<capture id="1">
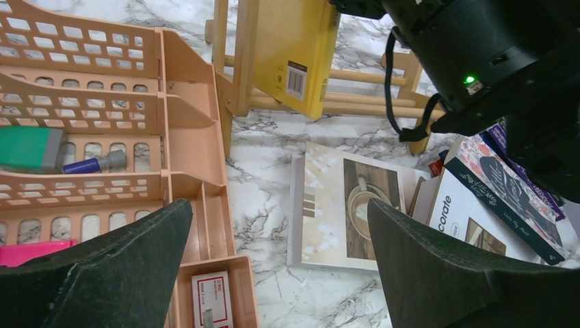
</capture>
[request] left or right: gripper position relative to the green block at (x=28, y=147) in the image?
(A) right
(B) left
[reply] (A)
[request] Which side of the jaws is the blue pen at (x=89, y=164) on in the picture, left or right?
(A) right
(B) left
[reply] (B)
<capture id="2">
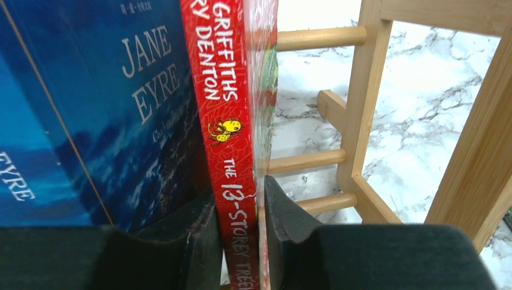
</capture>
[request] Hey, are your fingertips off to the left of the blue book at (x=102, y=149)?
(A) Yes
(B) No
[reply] (B)
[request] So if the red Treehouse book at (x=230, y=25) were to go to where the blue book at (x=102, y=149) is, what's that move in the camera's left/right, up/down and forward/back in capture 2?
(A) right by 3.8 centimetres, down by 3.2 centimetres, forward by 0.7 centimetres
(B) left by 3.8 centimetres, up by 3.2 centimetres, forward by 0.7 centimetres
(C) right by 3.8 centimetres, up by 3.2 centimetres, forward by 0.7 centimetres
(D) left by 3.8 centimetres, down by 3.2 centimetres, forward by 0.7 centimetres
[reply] (D)
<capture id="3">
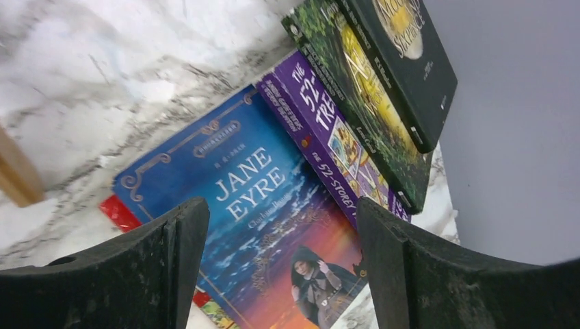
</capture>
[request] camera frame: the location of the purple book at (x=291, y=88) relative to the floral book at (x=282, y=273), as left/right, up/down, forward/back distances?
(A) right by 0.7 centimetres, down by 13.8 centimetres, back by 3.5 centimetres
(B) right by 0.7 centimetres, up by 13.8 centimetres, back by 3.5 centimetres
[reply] (B)
